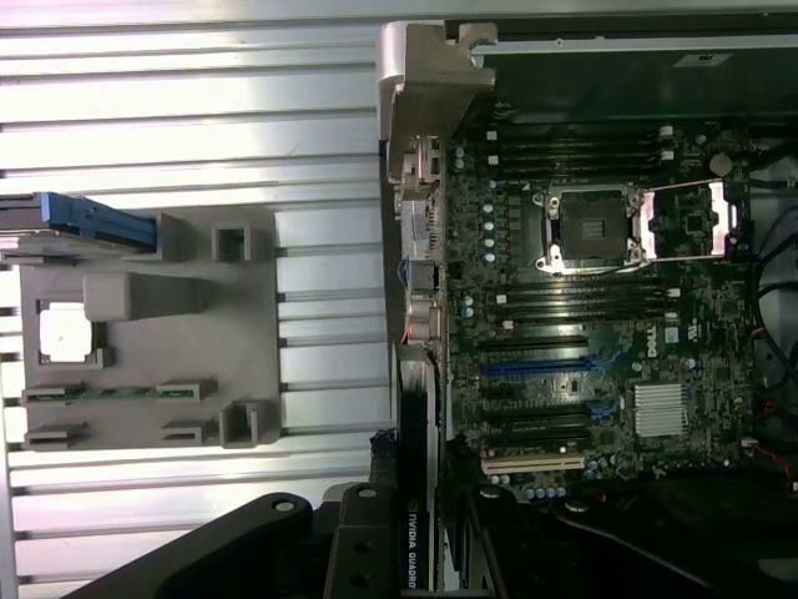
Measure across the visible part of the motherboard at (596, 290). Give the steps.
True size ≈ 30.4 cm
Edges: (595, 125), (598, 481)
Size in pixels = √((598 - 595)² + (481 - 125)²) = 356 px
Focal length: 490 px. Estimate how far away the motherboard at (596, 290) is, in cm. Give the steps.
Depth = focal length × true size / size in pixels = 490 × 30.4 / 356 = 41.8 cm
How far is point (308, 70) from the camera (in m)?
0.43
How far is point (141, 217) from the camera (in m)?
0.37
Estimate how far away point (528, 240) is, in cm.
41.9
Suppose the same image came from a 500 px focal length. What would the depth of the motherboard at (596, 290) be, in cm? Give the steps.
Depth = focal length × true size / size in pixels = 500 × 30.4 / 356 = 42.7 cm
